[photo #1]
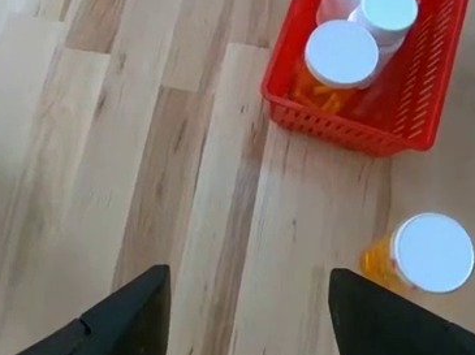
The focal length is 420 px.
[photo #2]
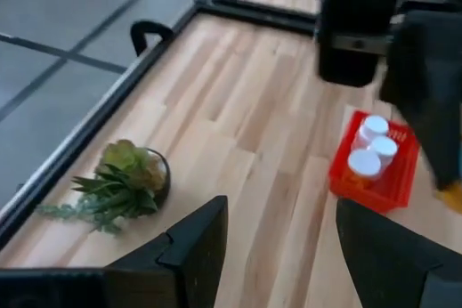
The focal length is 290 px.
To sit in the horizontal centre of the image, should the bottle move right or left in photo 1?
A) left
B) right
A)
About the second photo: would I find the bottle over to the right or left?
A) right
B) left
A)
